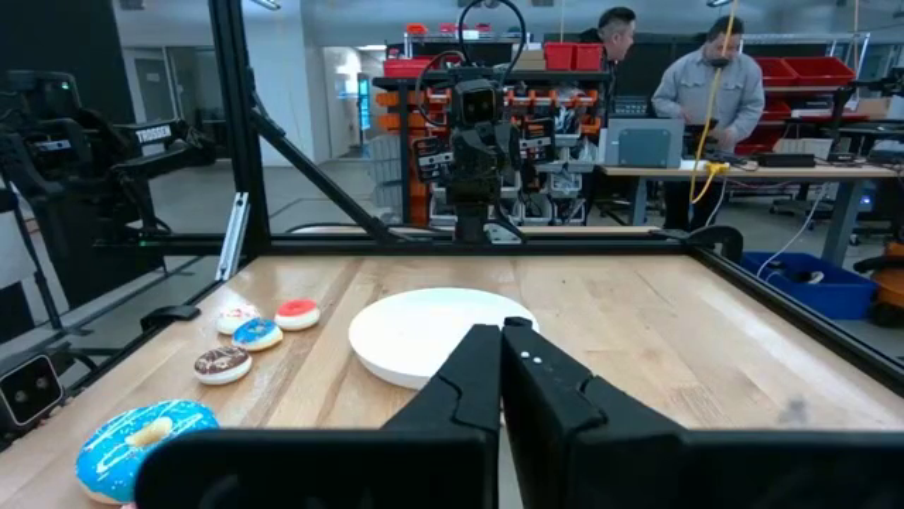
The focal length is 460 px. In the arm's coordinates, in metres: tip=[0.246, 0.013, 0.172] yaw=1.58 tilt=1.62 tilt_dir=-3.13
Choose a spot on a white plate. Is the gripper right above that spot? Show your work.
White plate: pixel (410, 330)
Where the gripper would land: below the picture
Gap right in the picture ~ -0.062 m
Gap up in the picture ~ 0.341 m
Picture right, in the arm's axes = (cos(yaw), sin(yaw)) = (cos(1.58), sin(1.58)) = (-0.009, 1.000)
Picture up, in the arm's axes = (-sin(yaw), cos(yaw)) = (-1.000, -0.009)
Move = gap right * picture right + gap up * picture up = -0.062 * (-0.009, 1.000) + 0.341 * (-1.000, -0.009) = (-0.340, -0.065) m
New position = tip + move = (0.246, 0.013) + (-0.340, -0.065) = (-0.094, -0.052) m
Length of the move = sqrt((-0.340)**2 + (-0.065)**2) = 0.346 m
Lined up (within 0.02 m)? 0.346 >= 0.02, so no
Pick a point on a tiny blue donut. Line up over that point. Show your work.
Tiny blue donut: pixel (259, 334)
Where the gripper would land: below the picture
Gap right in the picture ~ -0.211 m
Gap up in the picture ~ 0.311 m
Picture right, in the arm's axes = (cos(yaw), sin(yaw)) = (cos(1.58), sin(1.58)) = (-0.009, 1.000)
Picture up, in the arm's axes = (-sin(yaw), cos(yaw)) = (-1.000, -0.009)
Move = gap right * picture right + gap up * picture up = -0.211 * (-0.009, 1.000) + 0.311 * (-1.000, -0.009) = (-0.309, -0.214) m
New position = tip + move = (0.246, 0.013) + (-0.309, -0.214) = (-0.063, -0.201) m
Length of the move = sqrt((-0.309)**2 + (-0.214)**2) = 0.376 m
Already lined up (within 0.02 m)? 0.376 >= 0.02, so no
